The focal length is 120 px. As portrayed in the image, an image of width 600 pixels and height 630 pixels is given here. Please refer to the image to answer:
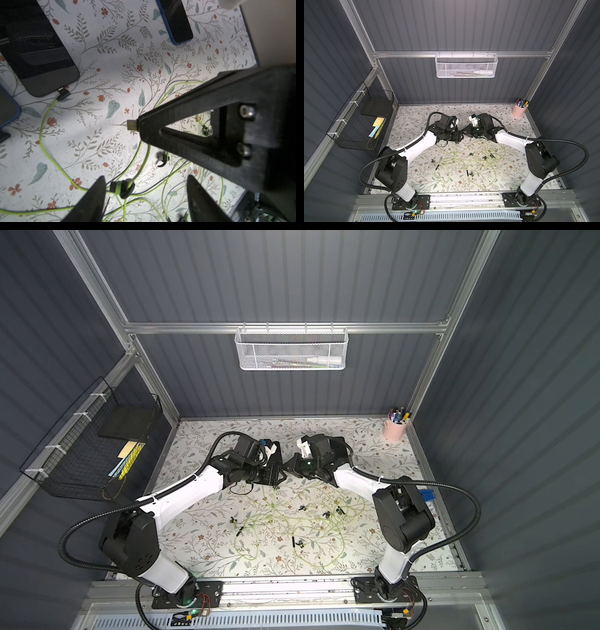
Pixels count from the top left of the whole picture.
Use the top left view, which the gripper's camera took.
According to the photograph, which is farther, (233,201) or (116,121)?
(233,201)

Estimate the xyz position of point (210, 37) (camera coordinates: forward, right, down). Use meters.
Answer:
(0.364, 0.180, -0.199)

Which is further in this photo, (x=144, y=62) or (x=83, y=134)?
(x=144, y=62)

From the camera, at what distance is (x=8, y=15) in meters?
0.16

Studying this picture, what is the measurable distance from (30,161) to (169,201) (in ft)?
0.79

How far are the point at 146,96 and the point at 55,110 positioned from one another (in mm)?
156

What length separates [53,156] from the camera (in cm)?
17.6

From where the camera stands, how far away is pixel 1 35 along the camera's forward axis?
15.8 cm

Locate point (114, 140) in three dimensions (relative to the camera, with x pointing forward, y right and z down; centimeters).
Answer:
(21.6, -5.9, 4.8)

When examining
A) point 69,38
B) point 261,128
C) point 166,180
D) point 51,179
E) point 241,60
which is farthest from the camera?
point 241,60

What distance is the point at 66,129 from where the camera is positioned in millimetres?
186

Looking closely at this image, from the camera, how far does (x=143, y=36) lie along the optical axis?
26.3cm

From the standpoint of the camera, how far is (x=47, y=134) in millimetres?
175

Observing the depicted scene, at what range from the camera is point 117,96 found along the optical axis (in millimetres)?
226

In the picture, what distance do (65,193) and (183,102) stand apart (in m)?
0.21

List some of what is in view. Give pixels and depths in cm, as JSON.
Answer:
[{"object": "plug", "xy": [132, 126], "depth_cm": 9.4}]

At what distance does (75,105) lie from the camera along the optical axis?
195 mm

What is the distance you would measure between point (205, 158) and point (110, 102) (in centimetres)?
17.9
